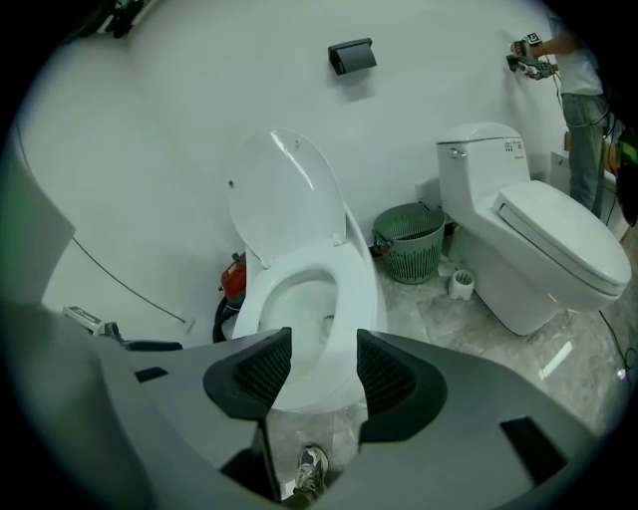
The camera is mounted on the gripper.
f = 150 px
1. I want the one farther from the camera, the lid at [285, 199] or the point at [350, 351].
the lid at [285, 199]
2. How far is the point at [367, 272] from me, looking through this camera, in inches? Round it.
13 inches
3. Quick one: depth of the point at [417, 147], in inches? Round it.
22 inches
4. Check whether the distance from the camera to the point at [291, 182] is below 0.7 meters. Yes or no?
yes
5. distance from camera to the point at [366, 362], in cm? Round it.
9 centimeters
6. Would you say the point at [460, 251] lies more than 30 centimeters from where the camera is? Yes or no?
yes
